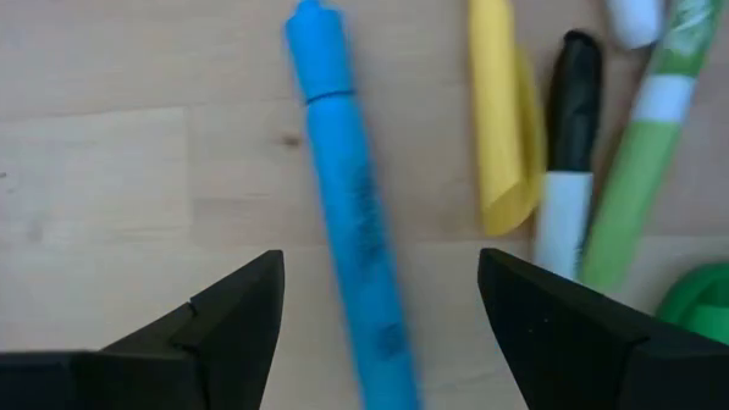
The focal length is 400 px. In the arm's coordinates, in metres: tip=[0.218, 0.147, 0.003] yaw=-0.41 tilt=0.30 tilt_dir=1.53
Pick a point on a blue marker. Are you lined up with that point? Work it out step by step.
Blue marker: pixel (364, 261)
Going straight down, the gripper lands at: (378, 260)
Error right in the image ~ -0.003 m
Error up in the image ~ 0.000 m
Image right, in the arm's axes = (cos(yaw), sin(yaw)) = (cos(-0.41), sin(-0.41)) = (0.917, -0.399)
Image up, in the arm's axes = (-sin(yaw), cos(yaw)) = (0.399, 0.917)
Move = error right * image right + error up * image up = -0.003 * (0.917, -0.399) + 0.000 * (0.399, 0.917) = (-0.003, 0.001) m
Target = tip + move = (0.218, 0.147) + (-0.003, 0.001) = (0.215, 0.148) m
Distance to move = sqrt((-0.003)**2 + 0.001**2) = 0.003 m
Lined up (within 0.02 m)? 0.003 < 0.02, so yes
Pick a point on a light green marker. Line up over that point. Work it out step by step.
Light green marker: pixel (662, 105)
Going straight down, the gripper lands at: (378, 260)
Error right in the image ~ 0.073 m
Error up in the image ~ 0.042 m
Image right, in the arm's axes = (cos(yaw), sin(yaw)) = (cos(-0.41), sin(-0.41)) = (0.917, -0.399)
Image up, in the arm's axes = (-sin(yaw), cos(yaw)) = (0.399, 0.917)
Move = error right * image right + error up * image up = 0.073 * (0.917, -0.399) + 0.042 * (0.399, 0.917) = (0.084, 0.009) m
Target = tip + move = (0.218, 0.147) + (0.084, 0.009) = (0.302, 0.156) m
Distance to move = sqrt(0.084**2 + 0.009**2) = 0.084 m
Lined up to begin with (within 0.02 m)? 0.084 >= 0.02, so no
